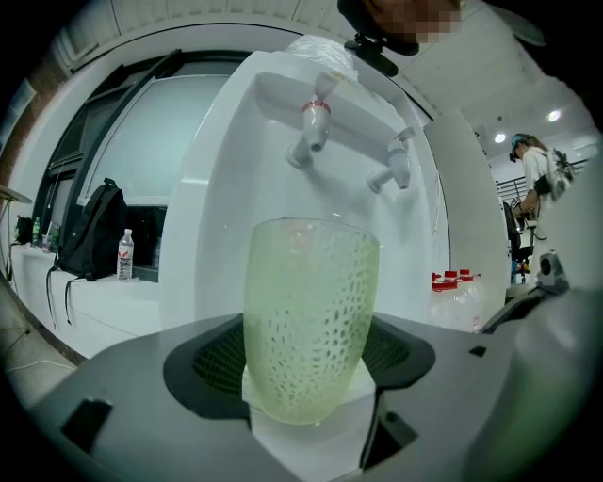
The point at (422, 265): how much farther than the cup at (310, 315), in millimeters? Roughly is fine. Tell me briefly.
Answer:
101 mm behind.
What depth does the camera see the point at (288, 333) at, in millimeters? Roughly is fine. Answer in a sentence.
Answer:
I'd estimate 68 mm.
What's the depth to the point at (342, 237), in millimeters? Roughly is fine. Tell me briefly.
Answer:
Roughly 72 mm.
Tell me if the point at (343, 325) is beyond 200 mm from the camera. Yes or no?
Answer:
No
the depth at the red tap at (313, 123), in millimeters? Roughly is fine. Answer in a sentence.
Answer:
The camera is 90 mm from the red tap at (313, 123).
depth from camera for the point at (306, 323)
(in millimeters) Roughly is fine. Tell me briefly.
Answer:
Around 68 mm.
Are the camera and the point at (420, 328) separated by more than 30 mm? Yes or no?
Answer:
Yes
